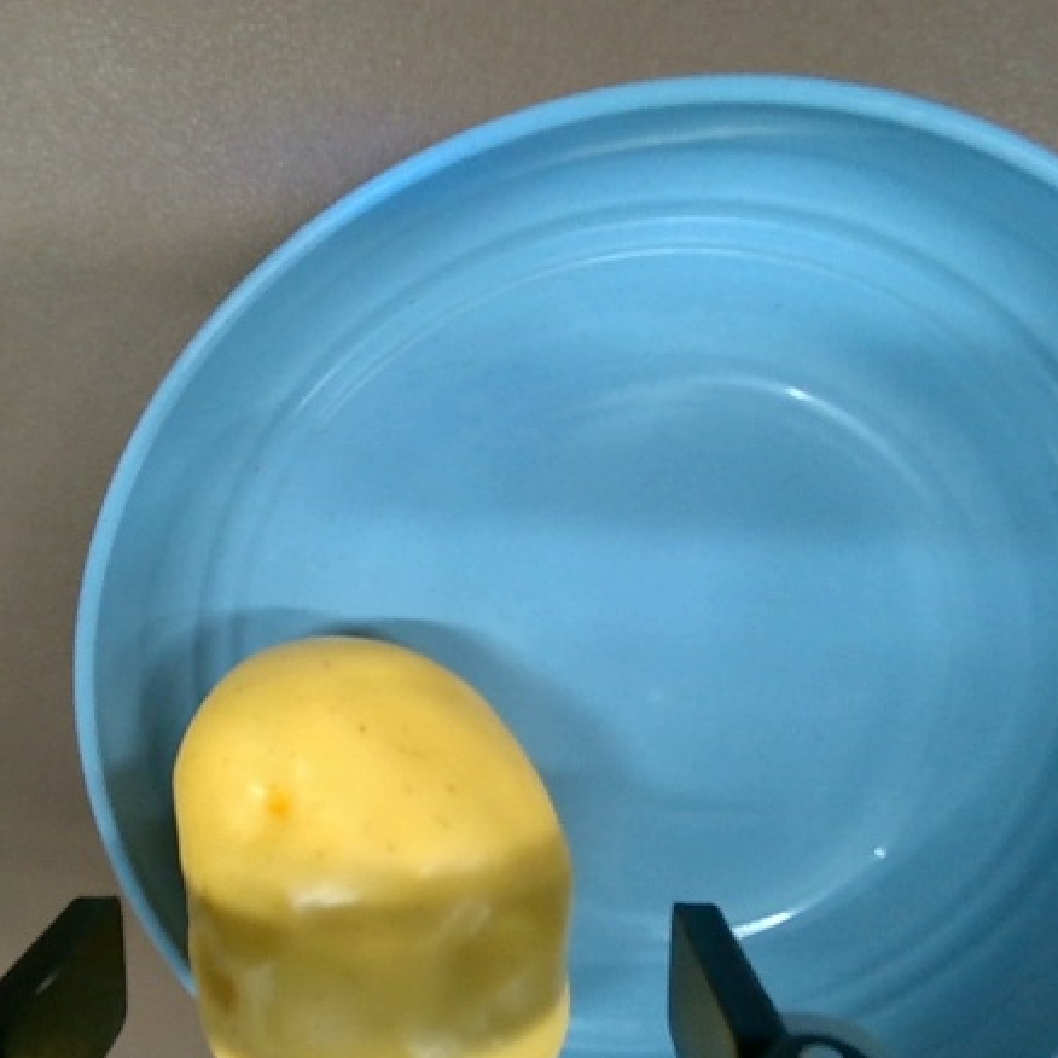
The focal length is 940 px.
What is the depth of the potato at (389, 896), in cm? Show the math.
Physical size ≈ 5.9 cm
Edge pixels: (189, 915), (572, 879)
Apparent size = √((572 - 189)² + (915 - 879)²) = 385 px
Depth = focal length · physical size / apparent size = 940 · 5.9 / 385 = 14.4 cm
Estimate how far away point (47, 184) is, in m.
0.149
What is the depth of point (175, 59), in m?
0.143
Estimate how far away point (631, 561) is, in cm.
16.4
